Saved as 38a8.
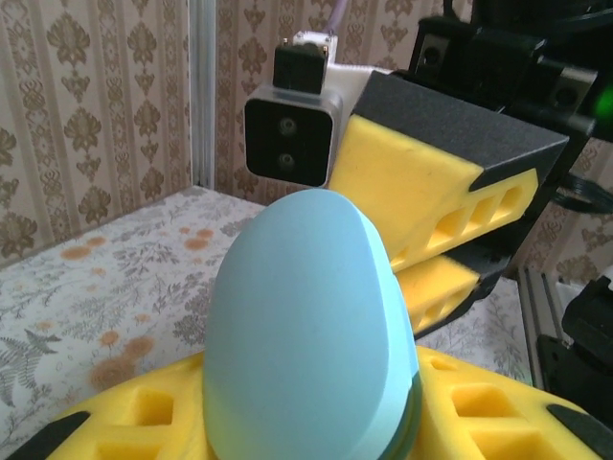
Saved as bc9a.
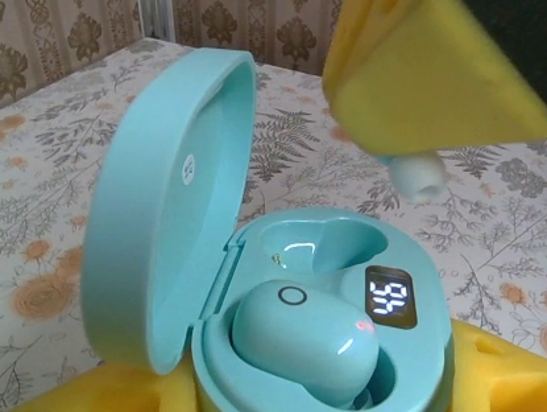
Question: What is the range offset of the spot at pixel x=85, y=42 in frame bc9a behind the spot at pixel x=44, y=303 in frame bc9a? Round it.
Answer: ~0.37 meters.

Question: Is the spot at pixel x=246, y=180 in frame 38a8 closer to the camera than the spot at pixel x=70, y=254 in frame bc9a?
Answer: No.

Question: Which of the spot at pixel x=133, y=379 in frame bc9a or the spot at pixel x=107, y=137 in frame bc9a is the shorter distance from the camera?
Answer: The spot at pixel x=133, y=379 in frame bc9a.

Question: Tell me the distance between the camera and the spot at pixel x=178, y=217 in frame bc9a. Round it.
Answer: ~0.08 meters.

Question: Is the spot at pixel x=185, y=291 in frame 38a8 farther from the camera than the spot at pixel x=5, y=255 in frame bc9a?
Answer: Yes.

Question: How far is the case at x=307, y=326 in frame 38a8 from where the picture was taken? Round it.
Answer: ~0.07 meters.

